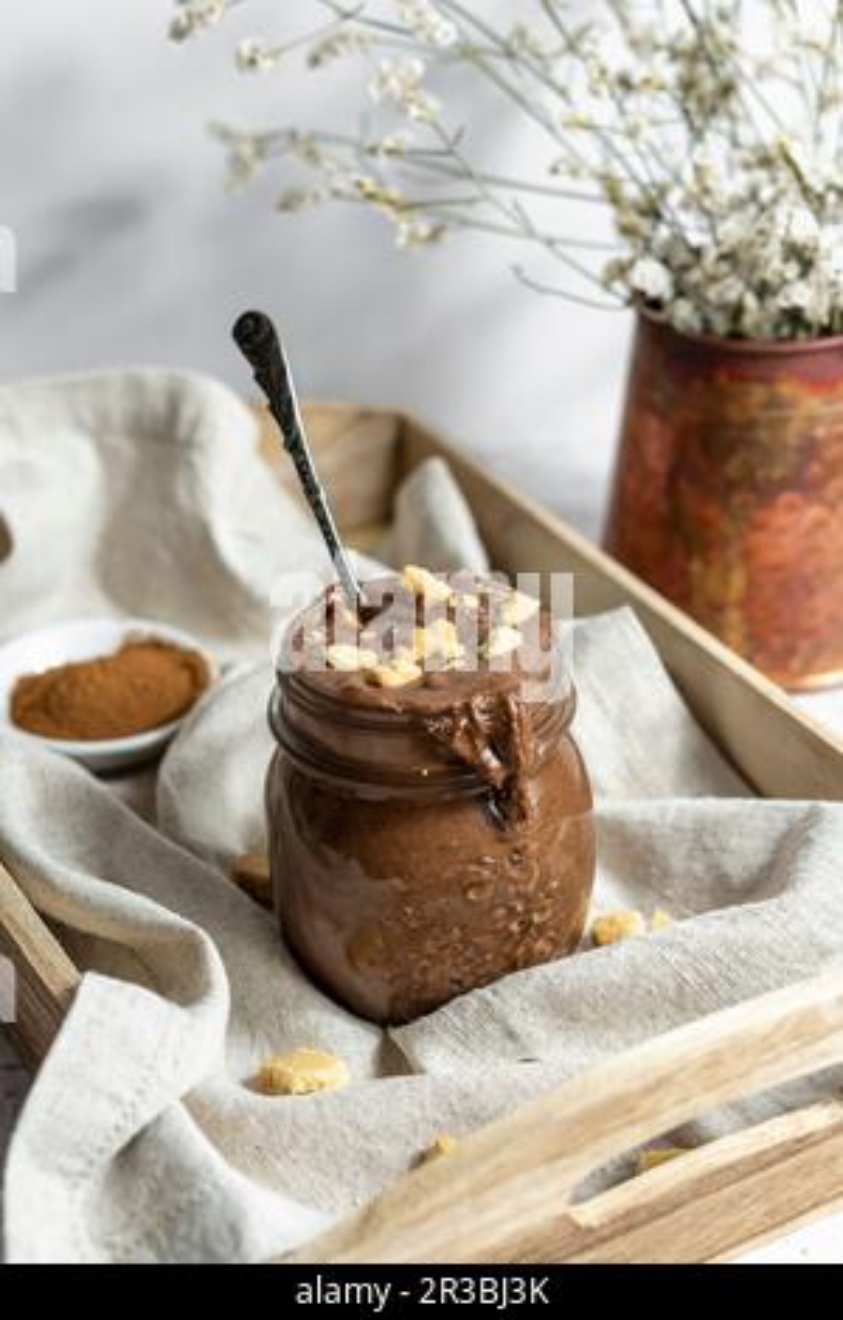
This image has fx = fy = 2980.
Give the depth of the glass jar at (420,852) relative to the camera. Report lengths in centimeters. Estimated at 72 cm.
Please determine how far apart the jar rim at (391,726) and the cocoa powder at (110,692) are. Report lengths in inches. 8 in or so.
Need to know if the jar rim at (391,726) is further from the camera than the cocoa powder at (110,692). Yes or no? No
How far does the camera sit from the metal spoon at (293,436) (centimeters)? Maybe 74 cm.
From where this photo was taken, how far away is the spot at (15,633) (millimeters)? Depth: 935 mm.
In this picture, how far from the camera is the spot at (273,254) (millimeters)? About 1037 mm from the camera.
